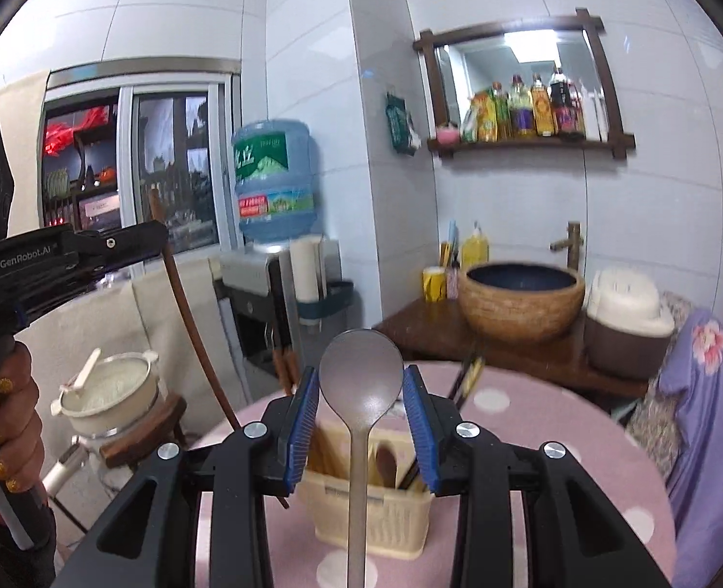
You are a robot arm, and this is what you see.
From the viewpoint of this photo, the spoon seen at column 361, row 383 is 120 mm away.
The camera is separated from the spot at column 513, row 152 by 868 mm.
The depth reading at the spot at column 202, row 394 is 981 mm.
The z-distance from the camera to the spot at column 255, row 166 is 779 mm.
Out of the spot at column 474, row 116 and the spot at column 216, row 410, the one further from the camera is the spot at column 216, row 410.
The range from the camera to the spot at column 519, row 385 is 527 mm.
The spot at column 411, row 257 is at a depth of 1033 mm.
